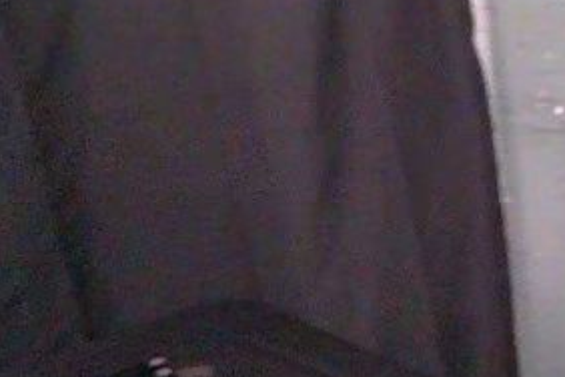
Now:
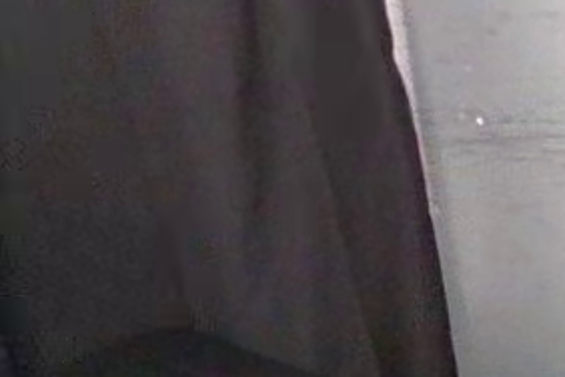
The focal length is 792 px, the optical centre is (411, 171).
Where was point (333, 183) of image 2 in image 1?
[406, 165]
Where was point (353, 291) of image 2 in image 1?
[419, 275]
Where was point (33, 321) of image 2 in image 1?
[108, 284]
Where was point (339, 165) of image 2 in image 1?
[413, 147]
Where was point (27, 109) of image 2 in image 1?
[112, 76]
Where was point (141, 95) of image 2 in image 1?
[222, 67]
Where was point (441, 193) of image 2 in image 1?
[514, 181]
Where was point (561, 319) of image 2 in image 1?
out of view
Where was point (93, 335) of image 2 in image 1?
[164, 302]
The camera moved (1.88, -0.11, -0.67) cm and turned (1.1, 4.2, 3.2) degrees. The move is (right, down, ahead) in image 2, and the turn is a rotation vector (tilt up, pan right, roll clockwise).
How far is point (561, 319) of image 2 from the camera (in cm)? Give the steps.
Same point in image 1: out of view, so can't triangulate
Depth by eye ~ 89.2 cm
